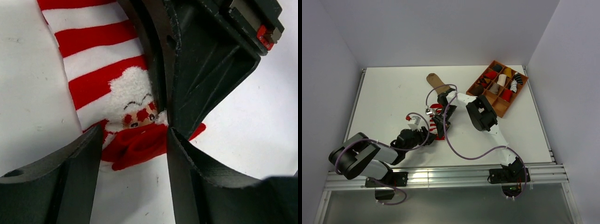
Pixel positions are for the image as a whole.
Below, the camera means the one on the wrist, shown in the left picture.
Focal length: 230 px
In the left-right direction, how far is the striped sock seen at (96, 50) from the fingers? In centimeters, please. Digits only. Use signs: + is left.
2.5
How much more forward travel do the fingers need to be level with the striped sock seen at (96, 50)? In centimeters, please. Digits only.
4.4
